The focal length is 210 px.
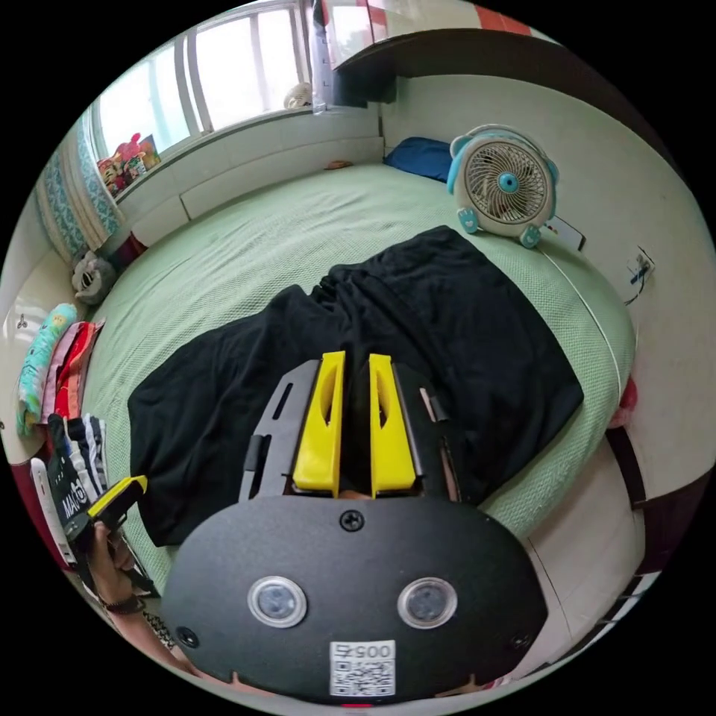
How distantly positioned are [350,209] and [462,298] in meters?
0.537

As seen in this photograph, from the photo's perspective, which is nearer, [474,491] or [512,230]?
[474,491]

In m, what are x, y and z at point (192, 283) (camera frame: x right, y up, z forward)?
(-0.507, 0.233, 0.473)

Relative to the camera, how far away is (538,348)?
262 mm

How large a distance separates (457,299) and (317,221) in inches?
20.90

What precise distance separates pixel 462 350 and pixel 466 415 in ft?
0.294

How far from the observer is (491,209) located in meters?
0.409

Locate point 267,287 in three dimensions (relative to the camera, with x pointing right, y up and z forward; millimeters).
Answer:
(-201, 158, 400)

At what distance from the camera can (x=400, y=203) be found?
59.3 cm

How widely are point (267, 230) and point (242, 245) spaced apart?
0.330ft

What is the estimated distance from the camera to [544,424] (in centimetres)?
20.8

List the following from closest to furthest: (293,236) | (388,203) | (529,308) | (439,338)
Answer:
(439,338) < (529,308) < (293,236) < (388,203)

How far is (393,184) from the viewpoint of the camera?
727 mm

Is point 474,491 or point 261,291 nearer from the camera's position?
point 474,491

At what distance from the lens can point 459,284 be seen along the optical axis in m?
0.310

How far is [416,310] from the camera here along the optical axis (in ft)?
0.860

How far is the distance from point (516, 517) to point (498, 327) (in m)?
0.272

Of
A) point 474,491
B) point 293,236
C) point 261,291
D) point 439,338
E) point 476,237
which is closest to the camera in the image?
point 474,491

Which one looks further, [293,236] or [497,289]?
[293,236]

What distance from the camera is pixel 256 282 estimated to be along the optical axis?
41.3cm

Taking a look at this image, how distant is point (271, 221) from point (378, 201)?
15.88 inches

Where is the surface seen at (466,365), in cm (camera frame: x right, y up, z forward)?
(12.7, -0.3, 23.5)

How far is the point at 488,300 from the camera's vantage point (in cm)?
29.4
